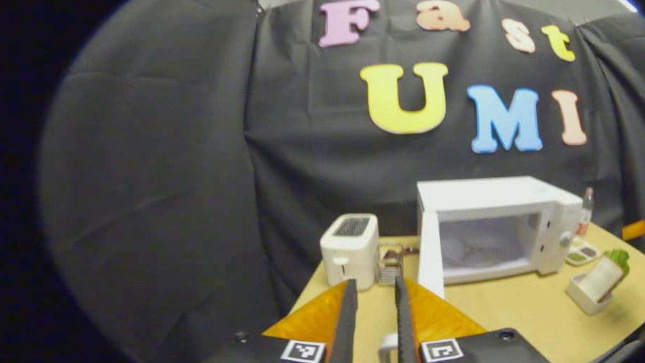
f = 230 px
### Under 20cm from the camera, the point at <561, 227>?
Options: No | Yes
No

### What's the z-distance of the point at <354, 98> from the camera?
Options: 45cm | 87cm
87cm

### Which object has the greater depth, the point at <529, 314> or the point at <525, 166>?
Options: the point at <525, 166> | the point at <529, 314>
the point at <525, 166>

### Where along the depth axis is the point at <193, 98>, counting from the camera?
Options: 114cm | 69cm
69cm

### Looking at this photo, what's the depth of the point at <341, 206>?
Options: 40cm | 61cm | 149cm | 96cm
96cm

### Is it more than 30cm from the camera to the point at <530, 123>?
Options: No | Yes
Yes

